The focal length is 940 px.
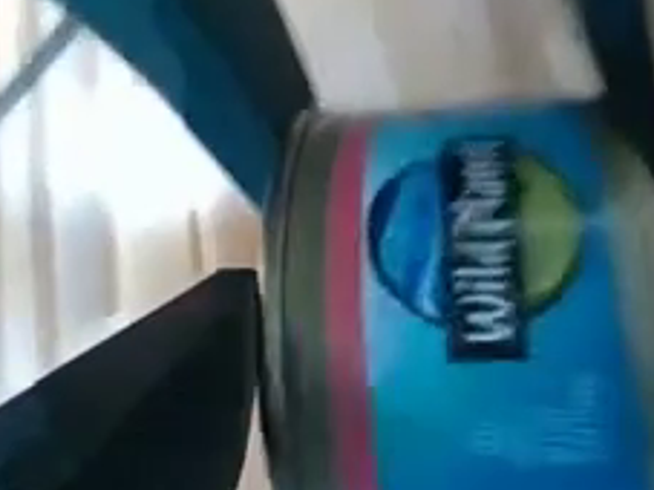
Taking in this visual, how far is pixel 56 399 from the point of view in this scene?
0.244ft

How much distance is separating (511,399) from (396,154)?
0.03m

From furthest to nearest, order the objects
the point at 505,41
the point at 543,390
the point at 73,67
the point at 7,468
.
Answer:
the point at 73,67
the point at 505,41
the point at 543,390
the point at 7,468

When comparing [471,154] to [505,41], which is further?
[505,41]

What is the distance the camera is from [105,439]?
0.222 feet

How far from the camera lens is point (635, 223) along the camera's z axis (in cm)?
10.1

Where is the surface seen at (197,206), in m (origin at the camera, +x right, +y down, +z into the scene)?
(-0.040, -0.013, 0.297)

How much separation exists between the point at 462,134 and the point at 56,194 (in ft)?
0.95

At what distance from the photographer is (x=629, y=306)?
9.7 cm

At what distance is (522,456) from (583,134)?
0.126 feet

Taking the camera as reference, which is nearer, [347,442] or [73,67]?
[347,442]

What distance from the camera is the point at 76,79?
37.7 cm

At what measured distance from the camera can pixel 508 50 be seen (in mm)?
209

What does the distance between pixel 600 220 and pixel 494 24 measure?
4.85 inches

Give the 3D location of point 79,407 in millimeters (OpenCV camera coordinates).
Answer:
(-18, 12, 73)

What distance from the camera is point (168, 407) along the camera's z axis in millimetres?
78

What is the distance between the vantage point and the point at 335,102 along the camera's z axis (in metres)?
0.25

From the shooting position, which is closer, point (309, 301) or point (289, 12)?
point (309, 301)

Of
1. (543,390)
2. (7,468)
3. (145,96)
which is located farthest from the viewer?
(145,96)

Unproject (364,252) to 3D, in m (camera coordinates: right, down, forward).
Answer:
(0.004, 0.001, 0.104)

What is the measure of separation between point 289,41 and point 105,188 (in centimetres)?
21.5

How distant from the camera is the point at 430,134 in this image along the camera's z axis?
4.43 inches
